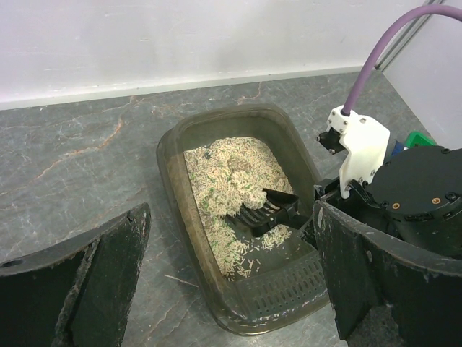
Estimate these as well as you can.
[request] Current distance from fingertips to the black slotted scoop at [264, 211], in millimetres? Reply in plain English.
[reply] Distance from the fingertips to the black slotted scoop at [264, 211]: 352 mm.
